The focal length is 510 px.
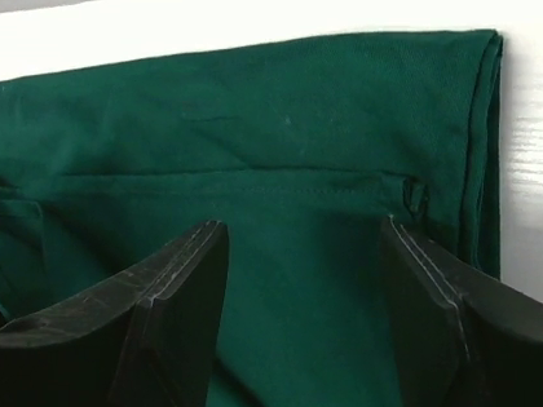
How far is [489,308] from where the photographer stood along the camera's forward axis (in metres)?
0.079

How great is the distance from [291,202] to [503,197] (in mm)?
71

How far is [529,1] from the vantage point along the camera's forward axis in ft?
0.449

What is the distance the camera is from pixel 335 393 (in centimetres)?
17.8

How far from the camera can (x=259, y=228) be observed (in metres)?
0.192

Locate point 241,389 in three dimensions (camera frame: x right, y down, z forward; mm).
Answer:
(-11, 72, 205)

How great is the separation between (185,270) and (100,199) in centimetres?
14.9

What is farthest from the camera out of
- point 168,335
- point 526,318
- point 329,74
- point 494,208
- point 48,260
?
point 48,260

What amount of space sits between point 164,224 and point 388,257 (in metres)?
0.113

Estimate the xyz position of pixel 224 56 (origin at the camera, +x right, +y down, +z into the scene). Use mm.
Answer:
(-19, -58, 199)

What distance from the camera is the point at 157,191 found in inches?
8.72

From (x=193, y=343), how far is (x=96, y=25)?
0.196 metres

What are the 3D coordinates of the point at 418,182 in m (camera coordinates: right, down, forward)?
(0.044, -0.006, 0.151)

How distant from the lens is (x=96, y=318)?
7.9 centimetres

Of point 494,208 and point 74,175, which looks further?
point 74,175

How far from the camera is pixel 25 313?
22.8 cm

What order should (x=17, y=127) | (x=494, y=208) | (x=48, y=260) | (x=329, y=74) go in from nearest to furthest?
(x=494, y=208)
(x=329, y=74)
(x=48, y=260)
(x=17, y=127)

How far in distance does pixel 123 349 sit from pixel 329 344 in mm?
115

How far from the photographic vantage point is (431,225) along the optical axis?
0.495ft

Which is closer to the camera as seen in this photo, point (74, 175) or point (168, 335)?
point (168, 335)

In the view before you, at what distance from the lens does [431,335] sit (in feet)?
0.315

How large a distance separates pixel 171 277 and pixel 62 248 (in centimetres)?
15.7
